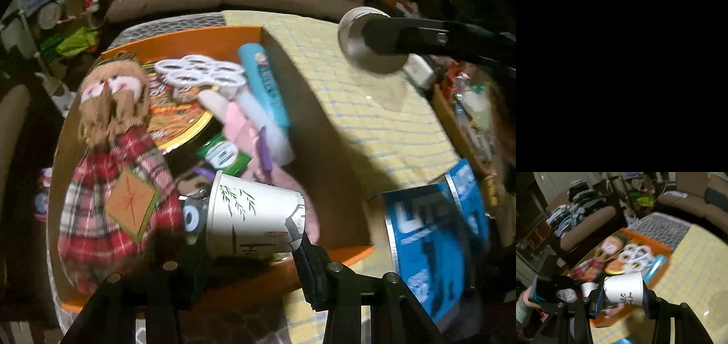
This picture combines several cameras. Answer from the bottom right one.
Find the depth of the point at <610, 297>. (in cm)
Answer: About 11.0 centimeters.
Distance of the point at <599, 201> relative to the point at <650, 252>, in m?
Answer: It's about 0.923 meters.
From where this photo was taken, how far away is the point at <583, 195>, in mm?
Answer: It's about 795 millimeters away.
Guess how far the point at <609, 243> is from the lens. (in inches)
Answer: 13.1 inches, roughly.
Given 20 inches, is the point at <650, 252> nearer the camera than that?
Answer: yes
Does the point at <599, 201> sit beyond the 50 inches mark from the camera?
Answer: no
